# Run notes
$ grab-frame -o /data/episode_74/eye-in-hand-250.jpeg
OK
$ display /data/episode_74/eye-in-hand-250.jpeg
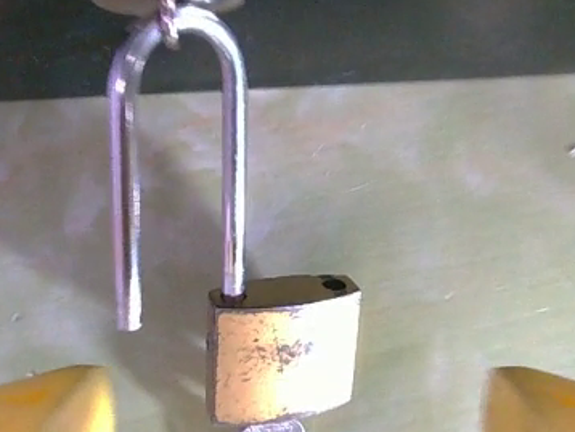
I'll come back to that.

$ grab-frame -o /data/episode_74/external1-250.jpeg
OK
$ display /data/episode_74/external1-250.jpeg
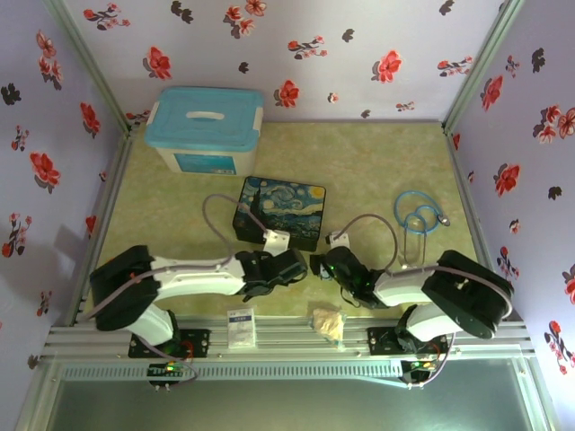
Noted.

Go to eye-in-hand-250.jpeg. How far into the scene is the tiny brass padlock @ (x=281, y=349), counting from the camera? ~121 millimetres
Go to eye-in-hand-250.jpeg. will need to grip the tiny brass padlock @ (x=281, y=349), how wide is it ~31 millimetres
